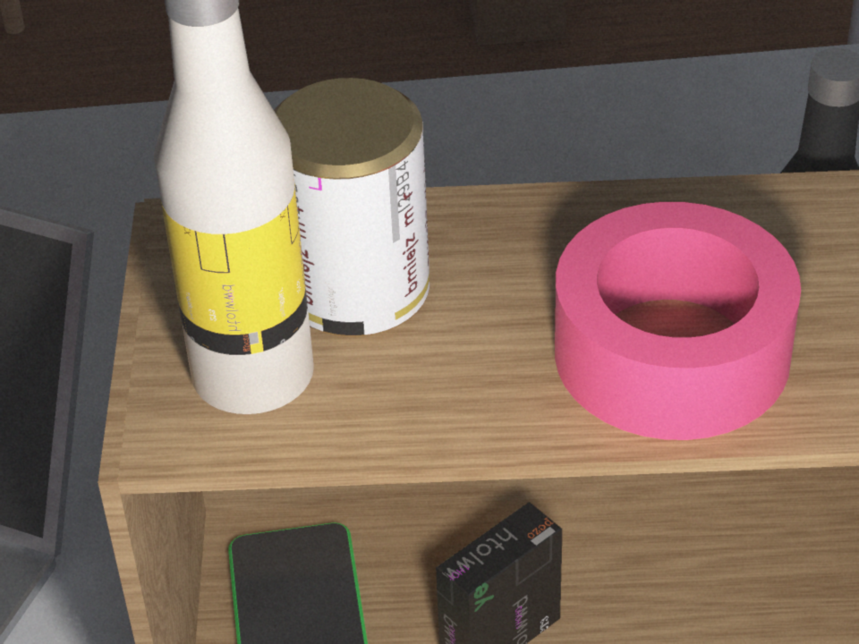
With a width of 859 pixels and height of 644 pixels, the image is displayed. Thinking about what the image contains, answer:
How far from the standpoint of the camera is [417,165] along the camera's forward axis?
2.957ft

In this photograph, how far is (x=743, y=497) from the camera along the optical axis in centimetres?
120.5

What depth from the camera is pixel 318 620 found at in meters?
1.137

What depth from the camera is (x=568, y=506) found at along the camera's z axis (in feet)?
3.951

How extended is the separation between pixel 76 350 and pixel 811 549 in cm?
46.1

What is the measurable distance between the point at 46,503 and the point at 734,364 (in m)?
0.492

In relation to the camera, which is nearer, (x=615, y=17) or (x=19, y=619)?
(x=19, y=619)

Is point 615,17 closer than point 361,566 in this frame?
No

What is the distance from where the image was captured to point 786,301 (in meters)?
0.893

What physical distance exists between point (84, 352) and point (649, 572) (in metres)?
0.427

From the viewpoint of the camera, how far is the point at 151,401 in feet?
3.041

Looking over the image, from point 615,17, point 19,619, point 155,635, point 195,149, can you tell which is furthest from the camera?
point 615,17

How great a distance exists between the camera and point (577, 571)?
116.7 cm

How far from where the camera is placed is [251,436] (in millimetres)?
908

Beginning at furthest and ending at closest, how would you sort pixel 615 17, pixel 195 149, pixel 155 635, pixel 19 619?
pixel 615 17 > pixel 19 619 > pixel 155 635 > pixel 195 149

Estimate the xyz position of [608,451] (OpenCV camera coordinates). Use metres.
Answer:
(0.083, 0.060, 0.894)

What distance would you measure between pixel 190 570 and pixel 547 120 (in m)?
0.532

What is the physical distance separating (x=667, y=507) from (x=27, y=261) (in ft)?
1.380

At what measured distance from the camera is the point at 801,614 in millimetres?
1139

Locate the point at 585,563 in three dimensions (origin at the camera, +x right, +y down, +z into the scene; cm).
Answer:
(9.5, 14.7, 117.1)

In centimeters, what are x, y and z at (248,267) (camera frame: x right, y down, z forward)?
(-8.1, -2.4, 85.4)

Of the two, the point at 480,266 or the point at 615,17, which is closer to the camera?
the point at 480,266
